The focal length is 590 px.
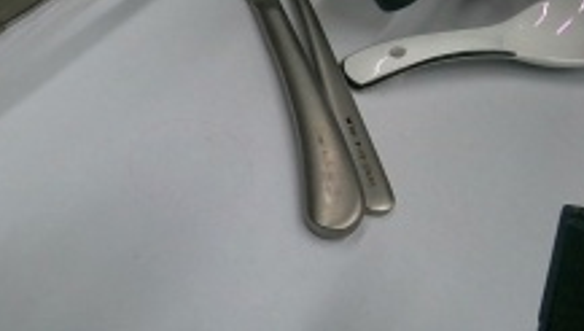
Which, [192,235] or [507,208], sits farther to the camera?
[507,208]

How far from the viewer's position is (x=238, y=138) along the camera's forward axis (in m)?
0.198

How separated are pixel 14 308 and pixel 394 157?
131 mm

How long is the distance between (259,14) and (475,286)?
0.435 feet

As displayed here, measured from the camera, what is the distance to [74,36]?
214 millimetres

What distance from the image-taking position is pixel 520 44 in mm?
254

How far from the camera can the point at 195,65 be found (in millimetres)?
218

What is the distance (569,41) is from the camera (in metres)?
0.261

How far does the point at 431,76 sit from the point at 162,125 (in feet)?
0.365

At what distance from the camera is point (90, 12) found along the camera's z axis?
22.6cm

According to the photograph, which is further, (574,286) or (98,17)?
(98,17)

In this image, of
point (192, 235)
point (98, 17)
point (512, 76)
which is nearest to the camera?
point (192, 235)

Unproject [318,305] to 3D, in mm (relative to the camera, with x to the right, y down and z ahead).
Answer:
(7, 39, 163)

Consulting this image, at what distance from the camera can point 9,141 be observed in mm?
175

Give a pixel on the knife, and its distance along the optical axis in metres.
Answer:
[281,36], 0.231 metres

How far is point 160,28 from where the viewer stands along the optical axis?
0.228m

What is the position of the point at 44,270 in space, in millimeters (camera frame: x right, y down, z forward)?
(-67, 28, 149)

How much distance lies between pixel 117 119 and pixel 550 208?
147mm
